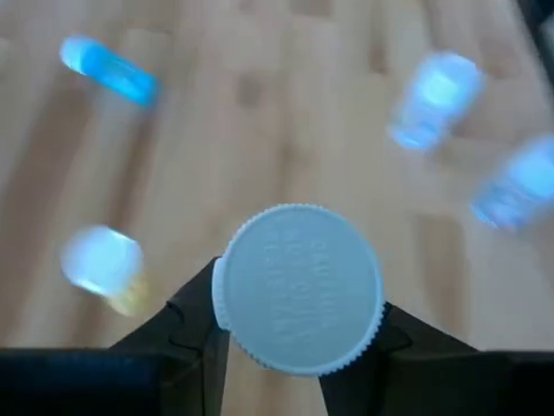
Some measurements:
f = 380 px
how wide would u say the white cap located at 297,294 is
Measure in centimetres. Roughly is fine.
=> I'd say 3 centimetres.
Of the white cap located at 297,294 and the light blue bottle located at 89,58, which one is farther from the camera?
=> I think the light blue bottle.
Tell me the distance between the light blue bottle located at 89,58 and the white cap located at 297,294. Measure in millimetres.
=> roughly 270 millimetres
